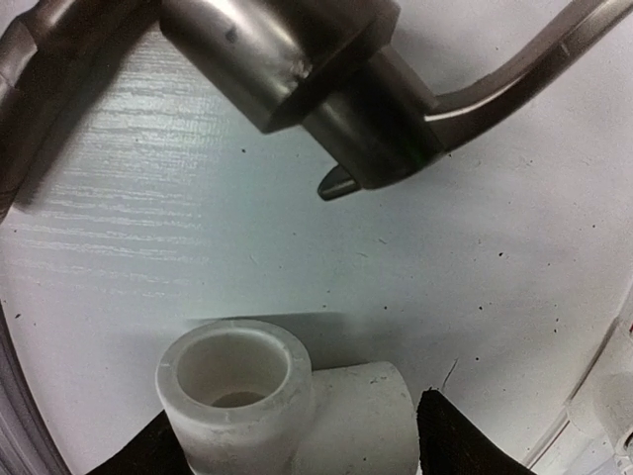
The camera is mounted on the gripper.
1. depth of the white elbow fitting near (237, 391)
Give it in meters. Round it.
In camera coordinates, the white elbow fitting near (237, 391) has a depth of 0.08 metres.
2. Let me know the depth of the spot at (579, 126). Give it in meters. Round it.
The distance between the camera and the spot at (579, 126) comes out to 0.08 metres.
3. Could you work out the distance between the white elbow fitting near (237, 391) and the spot at (103, 132) (meters)? Round it.
The straight-line distance between the white elbow fitting near (237, 391) and the spot at (103, 132) is 0.07 metres.
4. Quick one: depth of the spot at (284, 454) (meters)? Round it.
The estimated depth of the spot at (284, 454) from the camera is 0.06 metres.
5. Is the spot at (103, 132) farther from the camera than the spot at (577, 293)? Yes or no?
no
6. Would you say the spot at (480, 77) sits under 0.14 metres away from the camera? Yes or no?
yes
